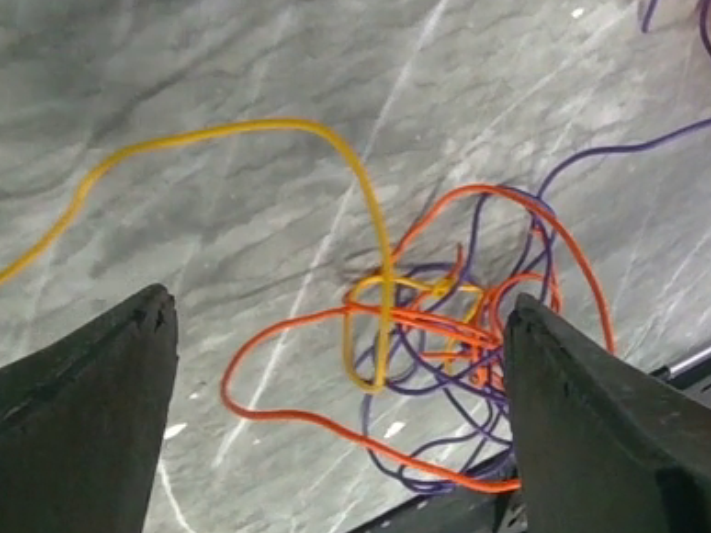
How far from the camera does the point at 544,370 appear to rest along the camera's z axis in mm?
110

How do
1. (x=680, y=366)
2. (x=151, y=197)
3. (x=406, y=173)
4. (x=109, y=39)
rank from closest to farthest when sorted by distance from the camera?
1. (x=109, y=39)
2. (x=151, y=197)
3. (x=406, y=173)
4. (x=680, y=366)

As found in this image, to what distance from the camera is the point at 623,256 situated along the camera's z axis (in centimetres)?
33.0

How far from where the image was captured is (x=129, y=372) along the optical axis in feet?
0.39

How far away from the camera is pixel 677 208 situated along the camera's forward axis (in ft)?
1.07

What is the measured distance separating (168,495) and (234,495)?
3.0 cm

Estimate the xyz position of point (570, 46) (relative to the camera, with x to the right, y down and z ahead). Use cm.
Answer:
(6.2, -6.3, 22.2)

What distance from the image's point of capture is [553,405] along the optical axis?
10.5 centimetres

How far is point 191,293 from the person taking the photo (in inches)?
8.28

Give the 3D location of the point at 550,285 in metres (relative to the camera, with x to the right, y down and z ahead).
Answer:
(0.075, 0.007, 0.307)

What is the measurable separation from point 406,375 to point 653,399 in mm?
212

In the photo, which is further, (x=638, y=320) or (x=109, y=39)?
(x=638, y=320)

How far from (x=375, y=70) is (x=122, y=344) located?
0.10 metres

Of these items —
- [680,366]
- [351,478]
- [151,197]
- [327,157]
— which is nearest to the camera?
[151,197]

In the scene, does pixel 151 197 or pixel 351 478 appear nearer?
pixel 151 197

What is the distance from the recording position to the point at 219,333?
0.23 meters

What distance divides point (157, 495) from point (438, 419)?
125 mm

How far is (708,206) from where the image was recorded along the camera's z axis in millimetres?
342

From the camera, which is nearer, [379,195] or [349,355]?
[379,195]

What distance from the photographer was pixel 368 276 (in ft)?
0.81

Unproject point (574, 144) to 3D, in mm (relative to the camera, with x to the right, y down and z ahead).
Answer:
(72, -40, 256)

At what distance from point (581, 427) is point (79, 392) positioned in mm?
60

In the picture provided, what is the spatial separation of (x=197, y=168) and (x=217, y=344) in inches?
2.62
